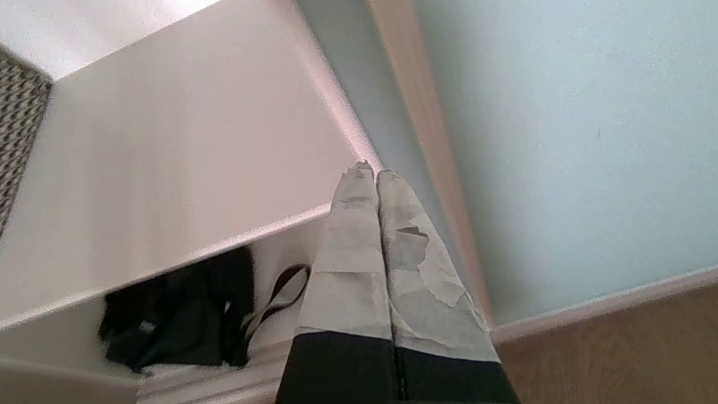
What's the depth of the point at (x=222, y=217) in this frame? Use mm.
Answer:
The camera is 597 mm from the point at (x=222, y=217).
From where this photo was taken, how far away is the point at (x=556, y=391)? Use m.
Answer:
0.89 m.
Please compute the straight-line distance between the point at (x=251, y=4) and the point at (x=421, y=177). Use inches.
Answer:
22 in or so.
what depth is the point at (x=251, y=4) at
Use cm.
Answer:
It's about 78 cm away.
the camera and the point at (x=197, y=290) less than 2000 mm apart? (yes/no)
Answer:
yes
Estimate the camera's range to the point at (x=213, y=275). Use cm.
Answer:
103 cm.
